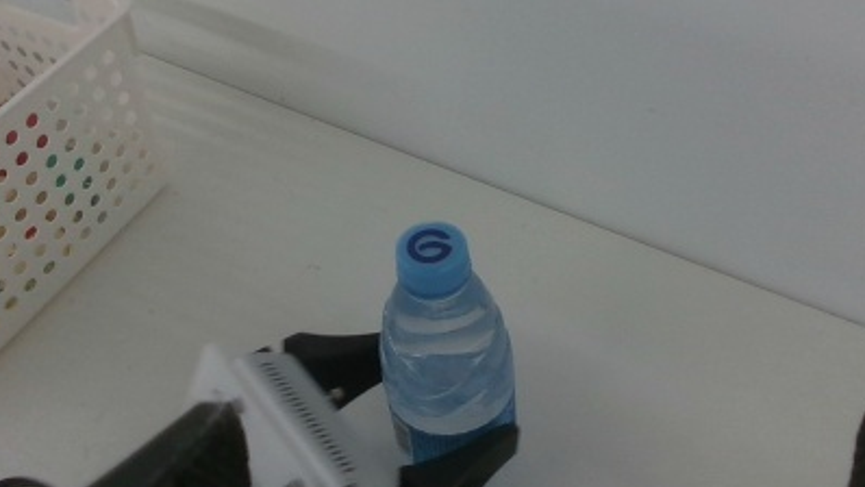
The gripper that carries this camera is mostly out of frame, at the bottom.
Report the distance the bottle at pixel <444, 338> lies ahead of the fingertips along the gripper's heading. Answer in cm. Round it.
28 centimetres
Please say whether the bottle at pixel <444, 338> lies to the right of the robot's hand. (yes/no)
No
